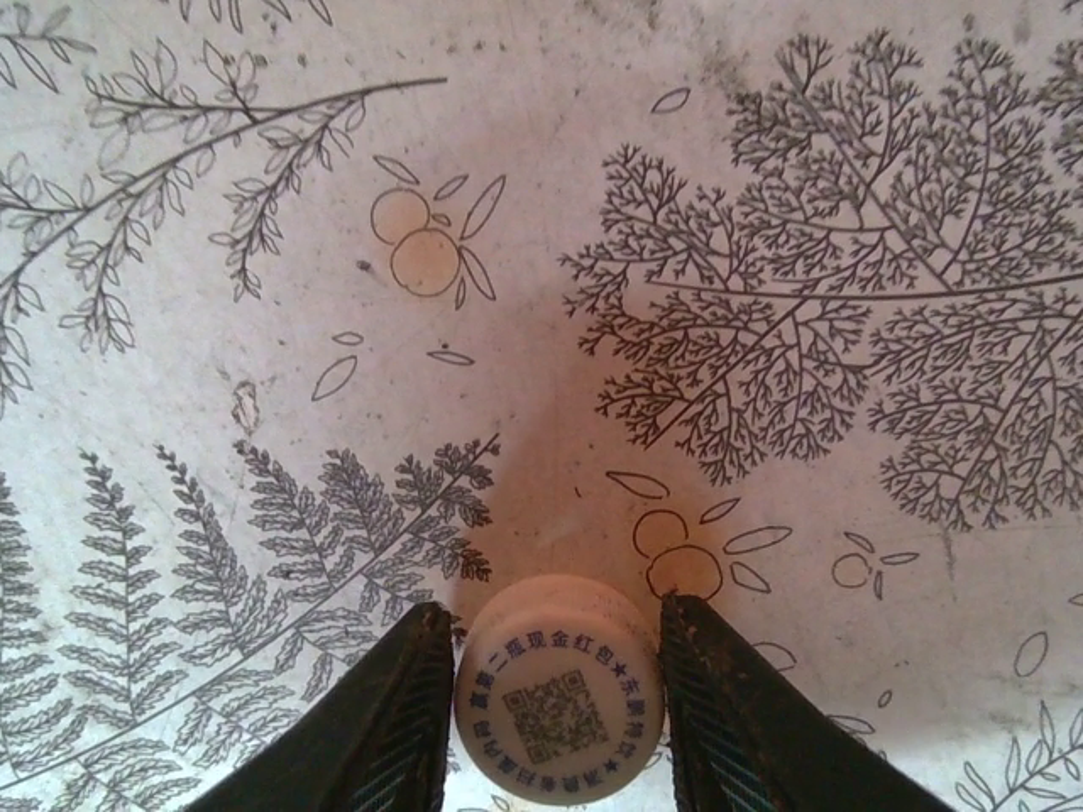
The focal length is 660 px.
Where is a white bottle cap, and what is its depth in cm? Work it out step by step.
Location: (559, 685)
Opposite edges: (456, 690), (662, 690)
Size in the image = 662 - 456 = 206 px
Physical size ~ 2.8 cm
Distance = focal length * physical size / size in the image = 660 * 2.8 / 206 = 9.0 cm
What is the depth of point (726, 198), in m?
0.091
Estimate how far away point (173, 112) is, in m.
0.095
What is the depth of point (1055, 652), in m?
0.096
